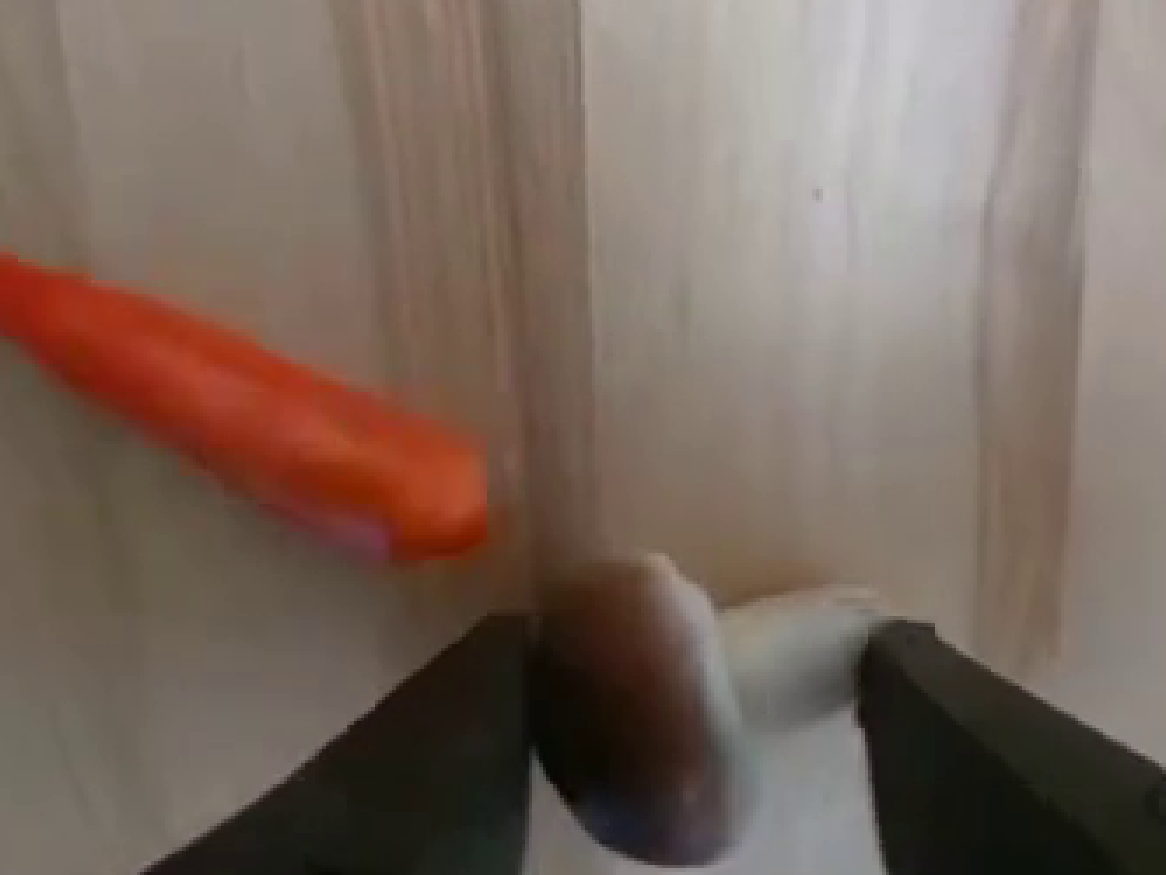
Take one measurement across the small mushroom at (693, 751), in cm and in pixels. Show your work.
True size ~ 2.4 cm
Endpoints: (675, 865), (718, 606)
Apparent size = sqrt((718 - 675)**2 + (865 - 606)**2) = 263 px
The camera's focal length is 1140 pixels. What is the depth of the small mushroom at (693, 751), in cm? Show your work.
Depth = focal length * true size / apparent size = 1140 * 2.4 / 263 = 10.4 cm
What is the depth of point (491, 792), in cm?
8.0
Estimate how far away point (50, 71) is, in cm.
9.9
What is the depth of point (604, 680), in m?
0.10
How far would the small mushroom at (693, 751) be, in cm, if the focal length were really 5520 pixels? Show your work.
Depth = focal length * true size / apparent size = 5520 * 2.4 / 263 = 50.4 cm
